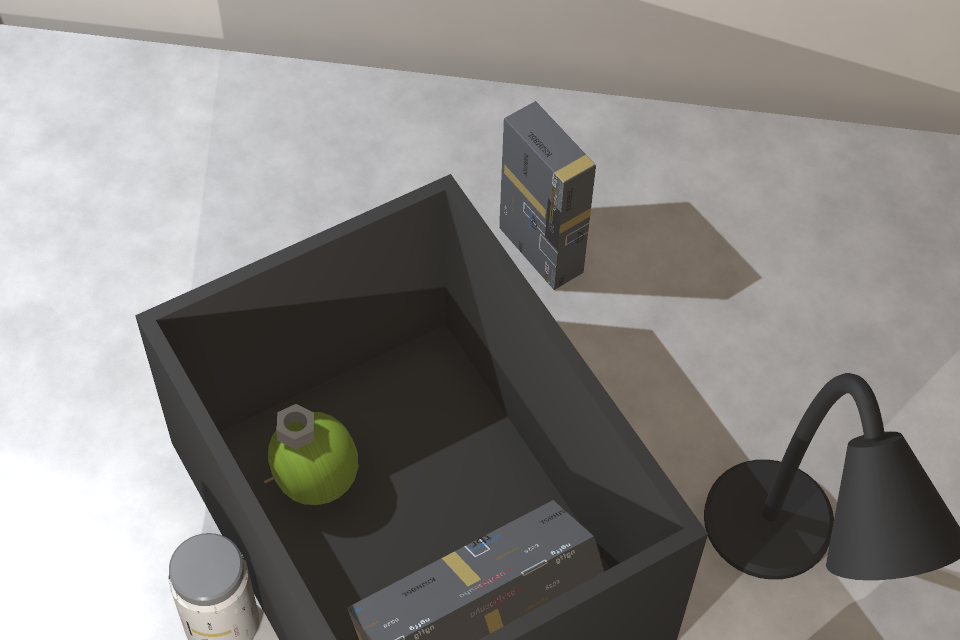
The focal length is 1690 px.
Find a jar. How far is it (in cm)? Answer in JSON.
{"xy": [213, 589], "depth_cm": 136.7}
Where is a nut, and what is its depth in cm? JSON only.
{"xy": [291, 417], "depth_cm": 148.6}
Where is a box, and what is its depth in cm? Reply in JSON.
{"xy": [545, 194], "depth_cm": 157.9}
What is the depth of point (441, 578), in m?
1.425
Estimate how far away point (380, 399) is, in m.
1.604
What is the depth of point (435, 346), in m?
1.637
